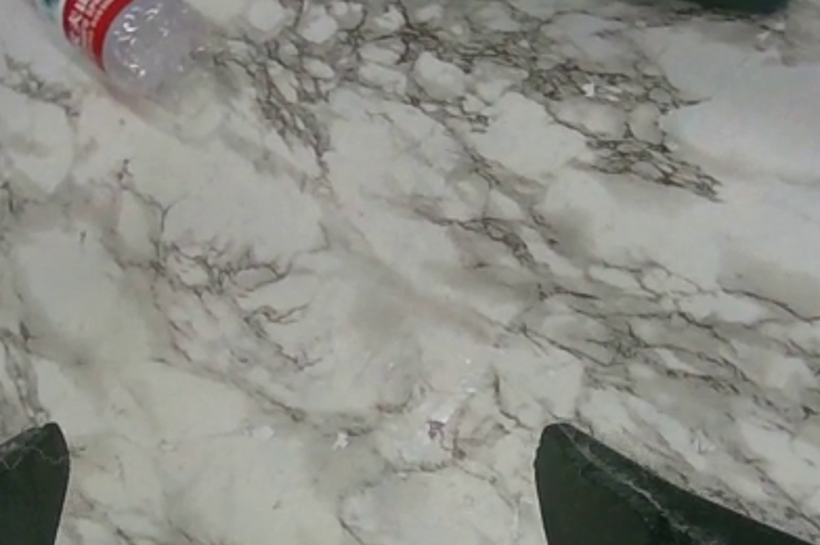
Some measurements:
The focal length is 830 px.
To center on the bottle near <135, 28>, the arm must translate left.
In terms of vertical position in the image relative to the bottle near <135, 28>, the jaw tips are further down.
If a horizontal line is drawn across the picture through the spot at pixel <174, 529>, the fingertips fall above it.
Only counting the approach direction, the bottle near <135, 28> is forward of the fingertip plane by 36.2cm.
